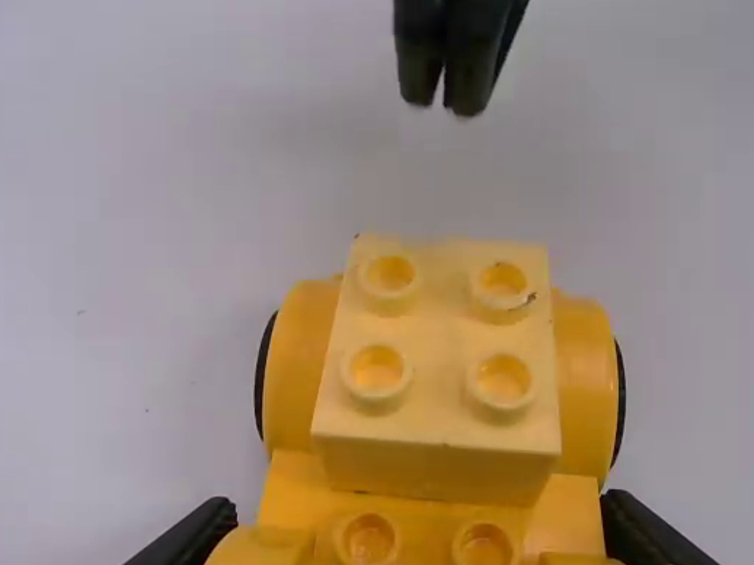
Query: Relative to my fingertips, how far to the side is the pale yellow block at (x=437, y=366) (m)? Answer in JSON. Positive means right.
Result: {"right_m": 0.003}
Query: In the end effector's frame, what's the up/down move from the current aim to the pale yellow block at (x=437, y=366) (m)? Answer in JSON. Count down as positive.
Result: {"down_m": -0.034}
